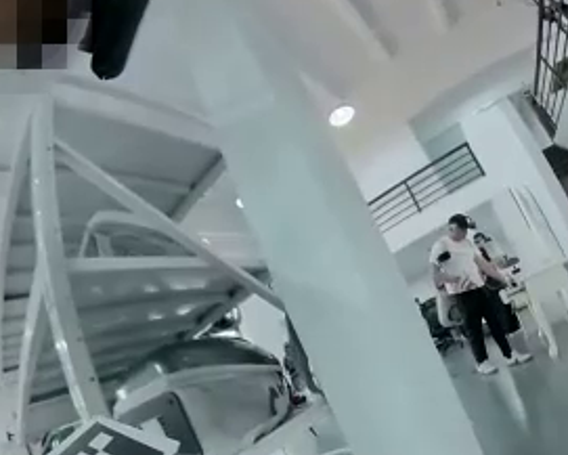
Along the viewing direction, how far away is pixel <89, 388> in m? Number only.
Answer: 0.38
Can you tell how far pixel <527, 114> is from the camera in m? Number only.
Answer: 5.19
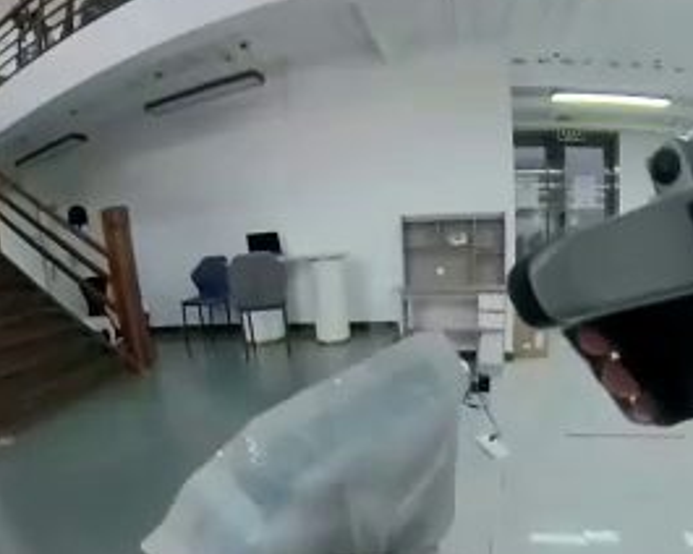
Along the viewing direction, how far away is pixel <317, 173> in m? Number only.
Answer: 3.66
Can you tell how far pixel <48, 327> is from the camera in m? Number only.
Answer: 2.73
